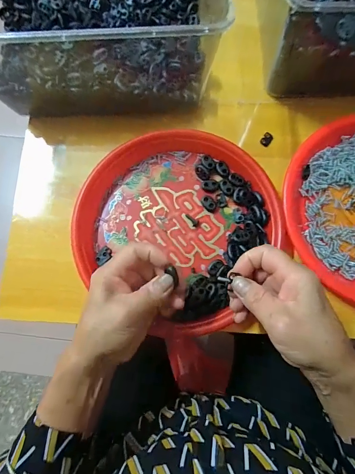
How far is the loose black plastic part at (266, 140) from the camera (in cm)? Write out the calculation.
Opposite edges: (271, 133), (262, 145)
Real size ≈ 1.9 cm
Apparent size = √((271 - 262)² + (145 - 133)²) = 15 px
Focal length ≈ 290 px
Depth = focal length · real size / apparent size = 290 · 1.9 / 15 = 36.7 cm
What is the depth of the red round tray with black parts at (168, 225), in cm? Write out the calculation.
Opposite edges: (70, 235), (287, 235)
Real size ≈ 25.7 cm
Apparent size = 287 - 70 = 217 px
Depth = focal length · real size / apparent size = 290 · 25.7 / 217 = 34.3 cm
